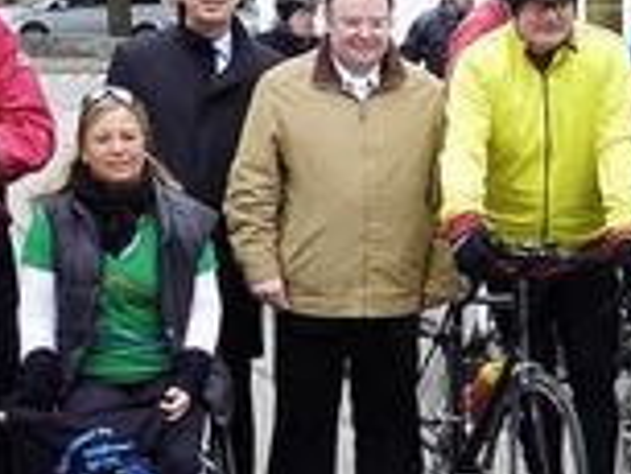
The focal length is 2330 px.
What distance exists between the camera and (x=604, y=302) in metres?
6.47

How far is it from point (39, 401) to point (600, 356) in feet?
5.19

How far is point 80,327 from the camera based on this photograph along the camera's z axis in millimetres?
5972

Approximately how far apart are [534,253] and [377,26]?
732 mm

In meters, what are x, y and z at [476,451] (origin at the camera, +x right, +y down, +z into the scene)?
(0.46, 0.61, 6.61)

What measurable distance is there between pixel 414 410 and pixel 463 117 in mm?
918

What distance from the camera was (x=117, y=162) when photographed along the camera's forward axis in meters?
5.98

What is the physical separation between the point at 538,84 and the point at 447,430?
115 cm

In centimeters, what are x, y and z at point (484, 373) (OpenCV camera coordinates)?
(48, 39, 664)

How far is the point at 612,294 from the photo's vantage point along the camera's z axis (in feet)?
21.2

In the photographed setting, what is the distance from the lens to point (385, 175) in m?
6.30

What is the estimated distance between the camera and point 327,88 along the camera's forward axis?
630 cm

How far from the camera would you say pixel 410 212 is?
6350 millimetres

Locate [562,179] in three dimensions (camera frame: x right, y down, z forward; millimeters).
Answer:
(681, -161, 6404)

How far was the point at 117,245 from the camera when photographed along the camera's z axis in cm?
606

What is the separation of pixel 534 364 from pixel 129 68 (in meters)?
1.47

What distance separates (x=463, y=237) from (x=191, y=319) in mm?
735

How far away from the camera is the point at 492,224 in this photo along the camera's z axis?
6.49 meters
